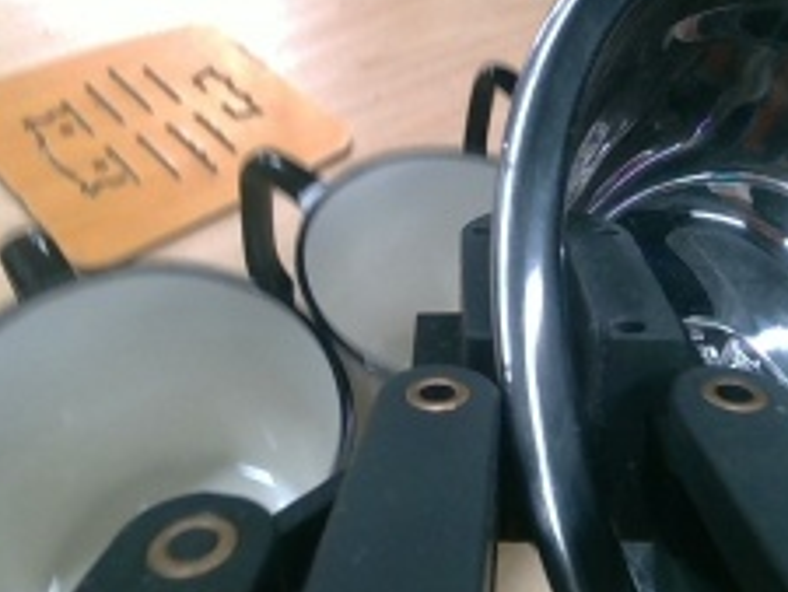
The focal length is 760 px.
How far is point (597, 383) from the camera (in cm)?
8.0
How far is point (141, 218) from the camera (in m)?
0.32
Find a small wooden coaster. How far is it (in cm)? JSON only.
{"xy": [117, 134], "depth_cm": 35.6}
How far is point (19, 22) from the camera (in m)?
0.41
